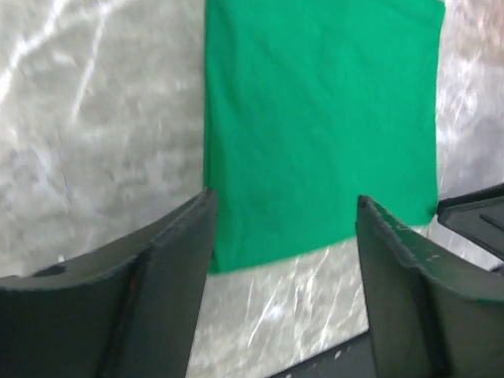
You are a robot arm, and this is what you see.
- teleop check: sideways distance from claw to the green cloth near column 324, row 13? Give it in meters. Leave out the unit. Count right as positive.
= 0.020
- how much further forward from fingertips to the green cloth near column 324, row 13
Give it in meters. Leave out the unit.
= 0.167
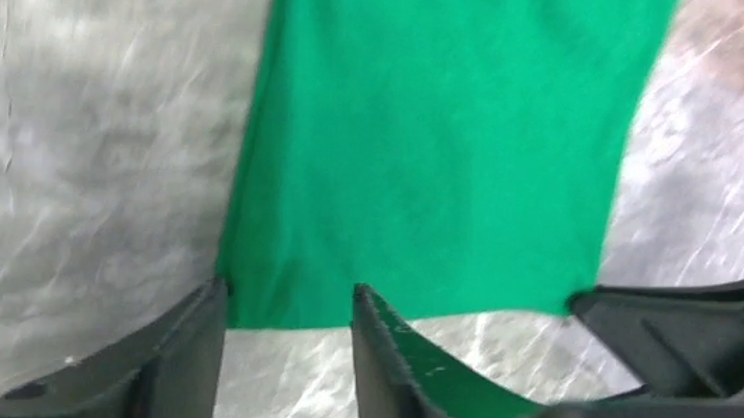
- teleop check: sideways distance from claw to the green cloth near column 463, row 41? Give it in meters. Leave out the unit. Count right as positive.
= 0.067
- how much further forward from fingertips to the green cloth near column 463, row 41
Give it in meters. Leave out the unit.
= 0.120
